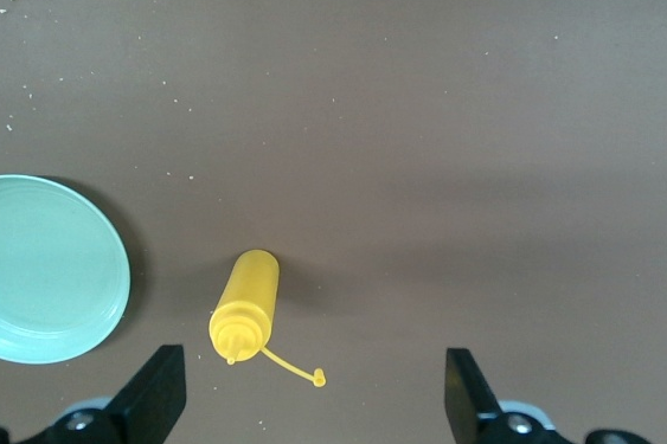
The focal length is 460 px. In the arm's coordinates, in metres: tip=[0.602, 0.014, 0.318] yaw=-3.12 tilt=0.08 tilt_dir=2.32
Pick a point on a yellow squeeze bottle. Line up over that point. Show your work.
Yellow squeeze bottle: at (241, 327)
Going straight down, the gripper lands at: (320, 197)
Gap right in the image: about -0.062 m
Gap up in the image: about -0.072 m
Image right, in the arm's axes = (cos(yaw), sin(yaw)) = (cos(-3.12), sin(-3.12)) = (-1.000, -0.022)
Image up, in the arm's axes = (-sin(yaw), cos(yaw)) = (0.022, -1.000)
Move = gap right * image right + gap up * image up = -0.062 * (-1.000, -0.022) + (-0.072) * (0.022, -1.000) = (0.060, 0.073) m
New position = tip + move = (0.602, 0.014) + (0.060, 0.073) = (0.662, 0.087) m
Length of the move = sqrt(0.060^2 + 0.073^2) = 0.094 m
Lined up already (within 0.02 m)? 0.094 >= 0.02, so no
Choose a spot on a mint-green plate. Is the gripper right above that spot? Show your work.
Mint-green plate: at (47, 262)
Going straight down, the gripper lands at: (320, 197)
Gap right in the image: about -0.282 m
Gap up in the image: about -0.060 m
Image right, in the arm's axes = (cos(yaw), sin(yaw)) = (cos(-3.12), sin(-3.12)) = (-1.000, -0.022)
Image up, in the arm's axes = (-sin(yaw), cos(yaw)) = (0.022, -1.000)
Move = gap right * image right + gap up * image up = -0.282 * (-1.000, -0.022) + (-0.060) * (0.022, -1.000) = (0.281, 0.066) m
New position = tip + move = (0.602, 0.014) + (0.281, 0.066) = (0.883, 0.080) m
Length of the move = sqrt(0.281^2 + 0.066^2) = 0.289 m
Lined up (within 0.02 m)? 0.289 >= 0.02, so no
